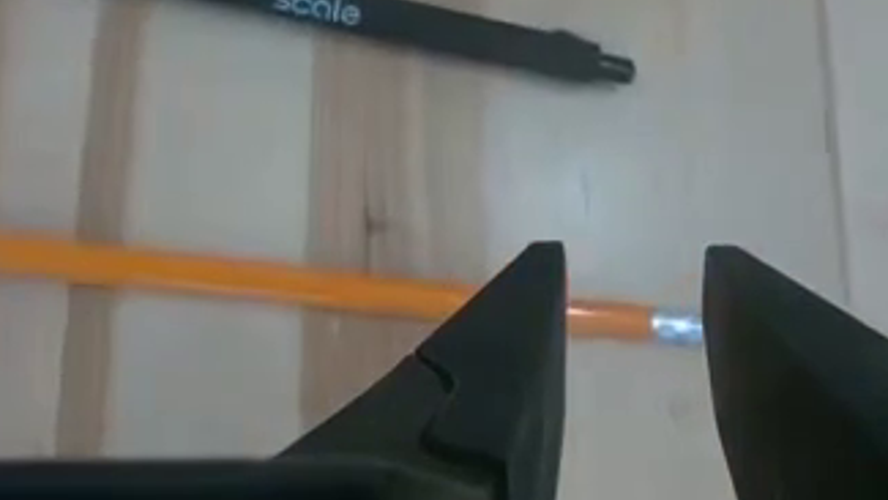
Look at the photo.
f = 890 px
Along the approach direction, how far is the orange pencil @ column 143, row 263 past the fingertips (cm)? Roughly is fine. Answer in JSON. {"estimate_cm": 5}
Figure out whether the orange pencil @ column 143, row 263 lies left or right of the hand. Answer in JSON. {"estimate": "left"}
